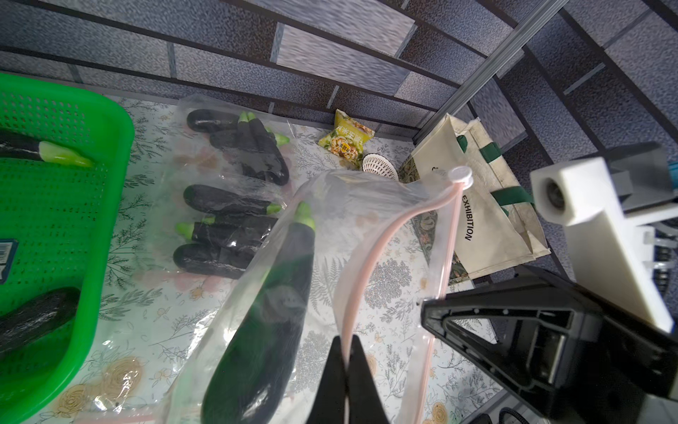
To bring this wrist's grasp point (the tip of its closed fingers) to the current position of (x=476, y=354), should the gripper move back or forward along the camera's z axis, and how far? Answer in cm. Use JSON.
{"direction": "forward", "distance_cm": 5.2}

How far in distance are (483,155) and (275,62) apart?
53.3 centimetres

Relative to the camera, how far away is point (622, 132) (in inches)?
18.96

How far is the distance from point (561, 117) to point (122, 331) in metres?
0.921

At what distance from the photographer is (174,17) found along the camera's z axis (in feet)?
1.328

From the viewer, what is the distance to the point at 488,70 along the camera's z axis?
2.238 feet

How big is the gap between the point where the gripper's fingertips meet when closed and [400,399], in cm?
46.4

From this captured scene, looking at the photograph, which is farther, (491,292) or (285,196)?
(285,196)

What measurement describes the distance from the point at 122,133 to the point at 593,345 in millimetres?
515

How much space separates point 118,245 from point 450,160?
0.635 metres

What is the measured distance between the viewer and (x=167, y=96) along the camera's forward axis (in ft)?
1.702

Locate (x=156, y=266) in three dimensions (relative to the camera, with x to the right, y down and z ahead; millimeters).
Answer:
(-288, 81, 367)

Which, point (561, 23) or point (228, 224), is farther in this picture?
point (561, 23)

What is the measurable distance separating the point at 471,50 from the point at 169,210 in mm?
800

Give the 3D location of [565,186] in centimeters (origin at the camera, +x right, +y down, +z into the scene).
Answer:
(12.0, -1.2, 12.8)

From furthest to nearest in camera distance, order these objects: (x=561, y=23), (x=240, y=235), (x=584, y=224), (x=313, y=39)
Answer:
(x=561, y=23)
(x=313, y=39)
(x=240, y=235)
(x=584, y=224)

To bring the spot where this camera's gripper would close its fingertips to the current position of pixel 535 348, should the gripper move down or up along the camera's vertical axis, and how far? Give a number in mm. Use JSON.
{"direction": "down", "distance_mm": 24}

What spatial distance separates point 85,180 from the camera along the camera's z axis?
368mm

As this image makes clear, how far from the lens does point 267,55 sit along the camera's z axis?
1.653 ft

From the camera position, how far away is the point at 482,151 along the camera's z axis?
59.3 cm

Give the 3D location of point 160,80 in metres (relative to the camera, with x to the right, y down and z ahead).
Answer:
(-0.371, -0.248, 0.483)

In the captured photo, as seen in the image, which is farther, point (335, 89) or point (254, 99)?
point (335, 89)

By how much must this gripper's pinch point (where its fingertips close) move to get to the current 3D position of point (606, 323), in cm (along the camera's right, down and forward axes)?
(13.5, 0.4, 2.6)

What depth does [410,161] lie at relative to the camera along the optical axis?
2.201ft

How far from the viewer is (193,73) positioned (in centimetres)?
49.2

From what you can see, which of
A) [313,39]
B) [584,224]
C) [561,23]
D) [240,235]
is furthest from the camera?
[561,23]

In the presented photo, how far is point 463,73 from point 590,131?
34.0cm
